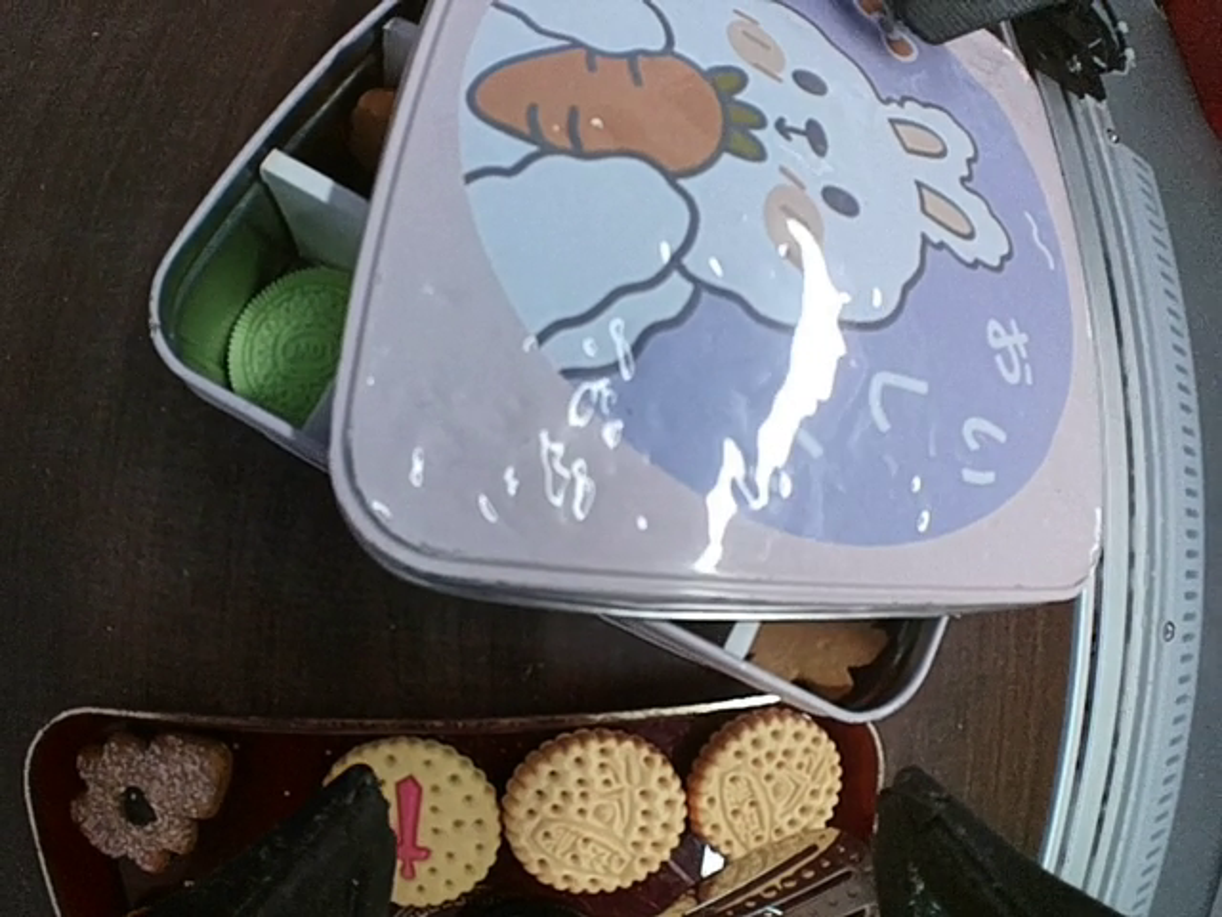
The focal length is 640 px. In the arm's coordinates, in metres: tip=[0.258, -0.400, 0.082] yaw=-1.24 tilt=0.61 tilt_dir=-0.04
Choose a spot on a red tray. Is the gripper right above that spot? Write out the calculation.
Red tray: pixel (281, 755)
Going straight down, the gripper lands at: (574, 723)
Offset right in the picture: about -0.076 m
Offset up in the picture: about -0.012 m
Picture right, in the arm's axes = (cos(yaw), sin(yaw)) = (cos(-1.24), sin(-1.24)) = (0.325, -0.946)
Picture up, in the arm's axes = (-sin(yaw), cos(yaw)) = (0.946, 0.325)
Move = offset right * picture right + offset up * picture up = -0.076 * (0.325, -0.946) + (-0.012) * (0.946, 0.325) = (-0.036, 0.068) m
Target = tip + move = (0.258, -0.400) + (-0.036, 0.068) = (0.222, -0.332) m
Distance to move = sqrt((-0.036)^2 + 0.068^2) = 0.077 m
Lined up (within 0.02 m)? 0.077 >= 0.02, so no
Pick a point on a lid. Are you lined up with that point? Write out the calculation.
Lid: pixel (718, 316)
Going straight down, the gripper lands at: (574, 723)
Offset right in the picture: about 0.016 m
Offset up in the picture: about 0.082 m
Picture right, in the arm's axes = (cos(yaw), sin(yaw)) = (cos(-1.24), sin(-1.24)) = (0.325, -0.946)
Picture up, in the arm's axes = (-sin(yaw), cos(yaw)) = (0.946, 0.325)
Move = offset right * picture right + offset up * picture up = 0.016 * (0.325, -0.946) + 0.082 * (0.946, 0.325) = (0.083, 0.012) m
Target = tip + move = (0.258, -0.400) + (0.083, 0.012) = (0.341, -0.388) m
Distance to move = sqrt(0.083^2 + 0.012^2) = 0.084 m
Lined up (within 0.02 m)? 0.084 >= 0.02, so no
